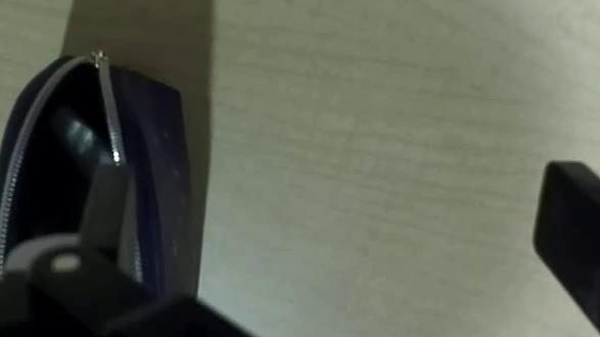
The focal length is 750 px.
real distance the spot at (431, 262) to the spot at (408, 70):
9.0 centimeters.
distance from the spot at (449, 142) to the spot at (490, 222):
4.2 centimeters.
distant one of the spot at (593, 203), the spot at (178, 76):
The spot at (178, 76).
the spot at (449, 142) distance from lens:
35.1 centimeters.
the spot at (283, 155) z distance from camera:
34.3 centimeters.
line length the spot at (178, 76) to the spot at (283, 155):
6.0 centimeters.
